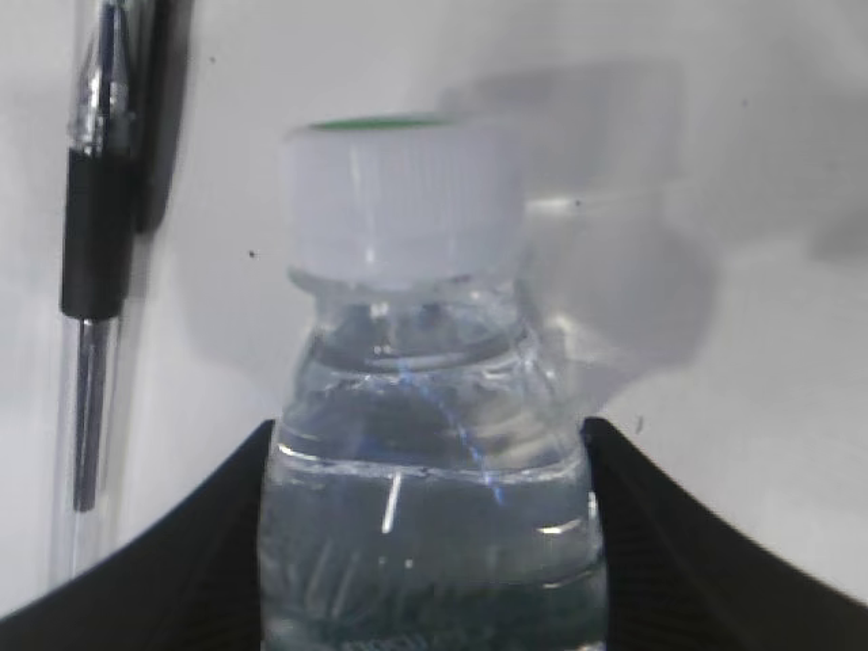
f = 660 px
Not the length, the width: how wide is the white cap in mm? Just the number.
29

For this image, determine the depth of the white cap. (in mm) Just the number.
116

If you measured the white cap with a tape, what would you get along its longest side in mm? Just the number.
42

